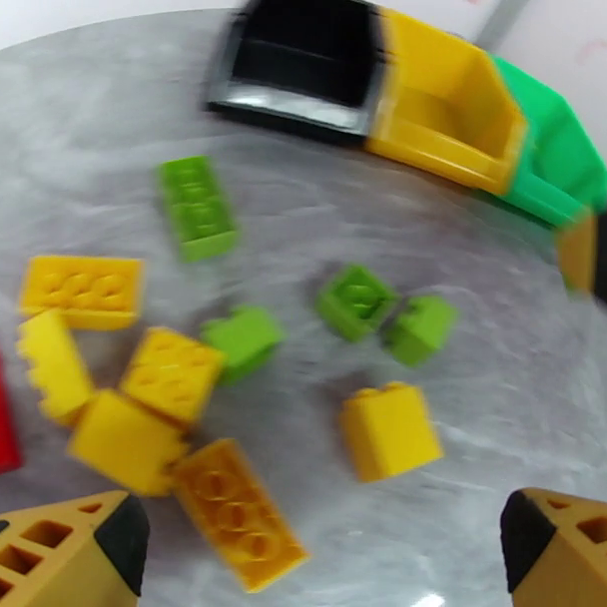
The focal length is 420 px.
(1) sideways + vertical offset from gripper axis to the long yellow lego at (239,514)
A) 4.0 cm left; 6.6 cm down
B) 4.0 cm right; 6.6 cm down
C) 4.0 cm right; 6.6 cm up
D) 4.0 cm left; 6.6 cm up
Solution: A)
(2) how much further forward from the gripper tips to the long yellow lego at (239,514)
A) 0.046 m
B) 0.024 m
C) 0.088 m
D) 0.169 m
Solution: A)
